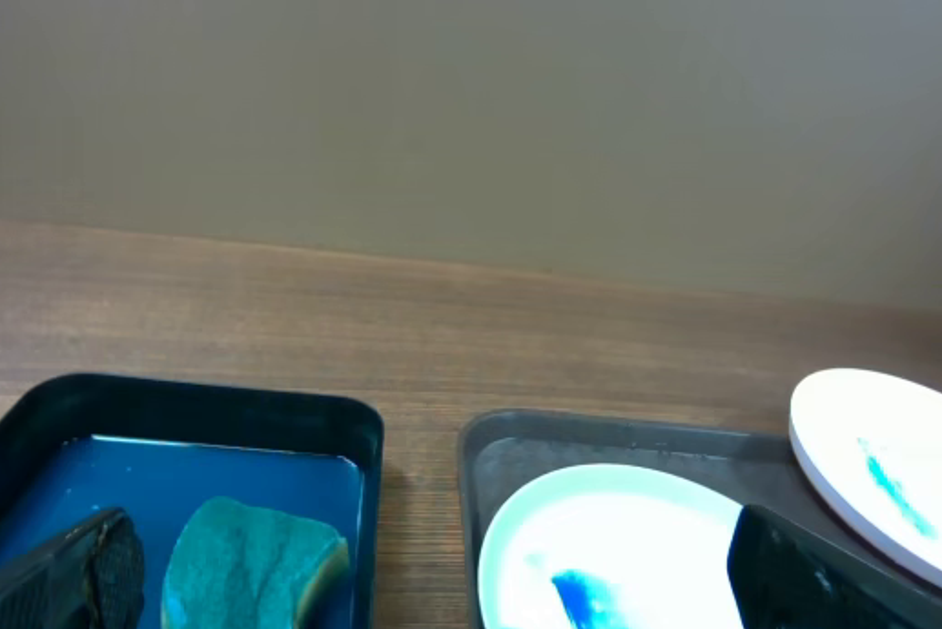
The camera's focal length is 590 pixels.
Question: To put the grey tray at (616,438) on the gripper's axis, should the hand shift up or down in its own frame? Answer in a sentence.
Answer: Go down.

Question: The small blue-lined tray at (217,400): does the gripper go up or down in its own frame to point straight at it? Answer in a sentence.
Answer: Go down.

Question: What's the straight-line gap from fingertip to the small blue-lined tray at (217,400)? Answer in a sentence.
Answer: That's about 0.263 m.

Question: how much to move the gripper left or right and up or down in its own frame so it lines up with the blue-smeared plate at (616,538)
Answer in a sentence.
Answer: Shift 0.098 m right and 0.171 m down.

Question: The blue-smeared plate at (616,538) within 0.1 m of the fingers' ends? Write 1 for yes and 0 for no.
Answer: 0

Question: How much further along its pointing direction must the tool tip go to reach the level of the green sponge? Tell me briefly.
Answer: Something like 0.106 m.

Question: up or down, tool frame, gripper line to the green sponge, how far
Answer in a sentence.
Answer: That's 0.125 m down, gripper frame.

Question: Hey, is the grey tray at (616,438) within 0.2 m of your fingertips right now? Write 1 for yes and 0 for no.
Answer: 0

